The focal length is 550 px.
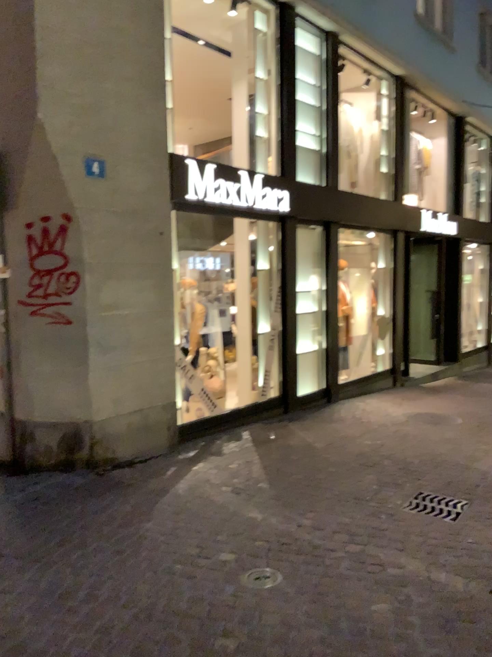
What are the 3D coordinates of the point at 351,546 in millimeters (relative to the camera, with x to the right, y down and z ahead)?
(617, 1308, 3174)

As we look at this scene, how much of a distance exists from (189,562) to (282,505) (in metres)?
1.01

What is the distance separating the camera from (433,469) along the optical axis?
466 centimetres

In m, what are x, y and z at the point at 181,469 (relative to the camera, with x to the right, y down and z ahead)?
(-0.52, 1.23, 4.54)

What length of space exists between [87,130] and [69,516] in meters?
2.95

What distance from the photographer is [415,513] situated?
146 inches

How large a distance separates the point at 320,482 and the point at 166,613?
206 cm

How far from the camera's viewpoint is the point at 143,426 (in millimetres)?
4977

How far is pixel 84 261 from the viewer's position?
4.47 m

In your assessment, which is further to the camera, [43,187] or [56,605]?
[43,187]

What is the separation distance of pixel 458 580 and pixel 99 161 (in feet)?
12.9

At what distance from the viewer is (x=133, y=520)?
11.5ft

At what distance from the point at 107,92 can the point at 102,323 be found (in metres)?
1.94

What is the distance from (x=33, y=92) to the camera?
4.27m

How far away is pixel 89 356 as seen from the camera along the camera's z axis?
454 centimetres

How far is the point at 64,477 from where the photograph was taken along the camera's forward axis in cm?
434

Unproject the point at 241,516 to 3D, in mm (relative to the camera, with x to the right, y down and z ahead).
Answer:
(-27, 1287, 3617)

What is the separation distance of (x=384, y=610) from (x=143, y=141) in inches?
163

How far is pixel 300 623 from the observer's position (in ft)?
7.93
